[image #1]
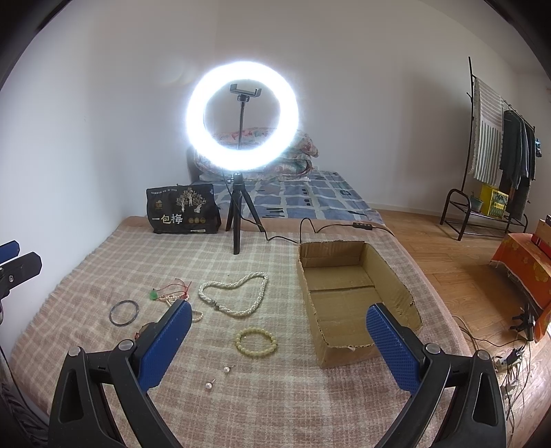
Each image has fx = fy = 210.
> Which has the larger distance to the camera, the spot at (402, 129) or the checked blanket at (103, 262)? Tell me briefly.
The spot at (402, 129) is deeper.
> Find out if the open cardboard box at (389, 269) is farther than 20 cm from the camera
yes
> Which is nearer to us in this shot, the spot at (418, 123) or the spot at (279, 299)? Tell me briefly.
The spot at (279, 299) is in front.
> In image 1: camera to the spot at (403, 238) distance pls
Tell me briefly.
Maybe 133 cm.
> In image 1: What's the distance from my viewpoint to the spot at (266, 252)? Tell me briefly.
Its depth is about 54 cm.
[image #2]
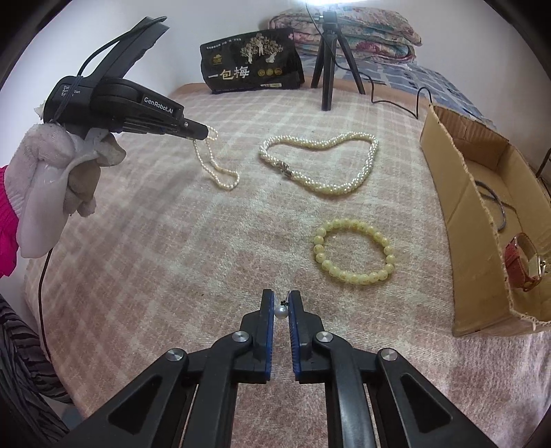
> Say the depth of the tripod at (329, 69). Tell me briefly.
About 27 cm from the camera.
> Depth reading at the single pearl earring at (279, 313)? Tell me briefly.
Maybe 12 cm.
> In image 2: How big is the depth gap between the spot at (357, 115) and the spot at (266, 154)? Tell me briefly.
Close to 5 cm.
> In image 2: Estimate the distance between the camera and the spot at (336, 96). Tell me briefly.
Depth: 33 cm.
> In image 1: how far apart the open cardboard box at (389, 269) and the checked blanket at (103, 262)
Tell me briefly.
I get 72 cm.
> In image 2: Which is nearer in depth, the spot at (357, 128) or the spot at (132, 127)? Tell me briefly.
That would be the spot at (132, 127).
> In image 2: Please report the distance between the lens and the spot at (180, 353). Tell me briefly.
Close to 7 cm.
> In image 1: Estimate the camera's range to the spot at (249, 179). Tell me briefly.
127 cm or so.
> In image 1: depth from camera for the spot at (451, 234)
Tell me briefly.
140 cm from the camera.
